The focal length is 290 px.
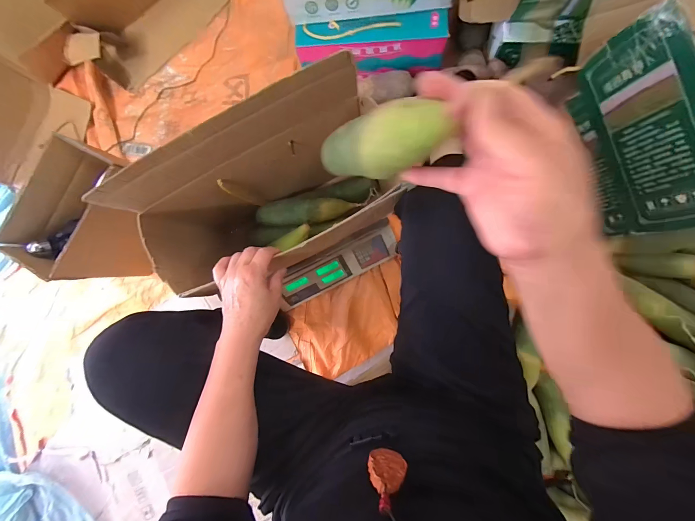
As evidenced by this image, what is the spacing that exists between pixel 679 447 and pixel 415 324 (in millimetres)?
243

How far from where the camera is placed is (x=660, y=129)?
0.376m

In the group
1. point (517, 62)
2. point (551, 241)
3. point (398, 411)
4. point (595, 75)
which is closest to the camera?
point (551, 241)

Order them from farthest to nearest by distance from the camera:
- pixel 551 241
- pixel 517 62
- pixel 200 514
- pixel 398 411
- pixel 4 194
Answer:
pixel 4 194
pixel 517 62
pixel 398 411
pixel 200 514
pixel 551 241

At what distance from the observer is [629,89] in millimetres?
392

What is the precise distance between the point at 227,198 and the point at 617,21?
24.50 inches

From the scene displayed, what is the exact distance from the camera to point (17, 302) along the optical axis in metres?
0.902

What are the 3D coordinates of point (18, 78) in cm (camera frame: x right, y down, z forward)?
(-88.6, -49.1, 79.6)

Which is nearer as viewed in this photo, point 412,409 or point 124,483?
point 412,409

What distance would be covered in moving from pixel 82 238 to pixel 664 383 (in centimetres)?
86.1

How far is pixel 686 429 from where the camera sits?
0.207 metres

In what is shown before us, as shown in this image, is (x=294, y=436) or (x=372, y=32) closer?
(x=294, y=436)

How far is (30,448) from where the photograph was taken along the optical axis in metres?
0.856

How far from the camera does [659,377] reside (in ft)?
0.708

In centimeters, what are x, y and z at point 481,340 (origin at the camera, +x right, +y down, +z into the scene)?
(16.6, 10.0, 36.4)

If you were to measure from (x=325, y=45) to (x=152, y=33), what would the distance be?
621mm

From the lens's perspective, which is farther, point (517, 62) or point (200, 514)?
point (517, 62)

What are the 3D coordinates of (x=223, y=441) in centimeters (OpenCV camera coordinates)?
(-13.2, 19.4, 31.6)

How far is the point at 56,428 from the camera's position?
33.67 inches

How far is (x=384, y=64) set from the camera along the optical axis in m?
0.686

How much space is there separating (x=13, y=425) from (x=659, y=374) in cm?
141.9

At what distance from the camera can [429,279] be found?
39.0cm

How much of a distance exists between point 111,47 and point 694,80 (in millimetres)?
1277
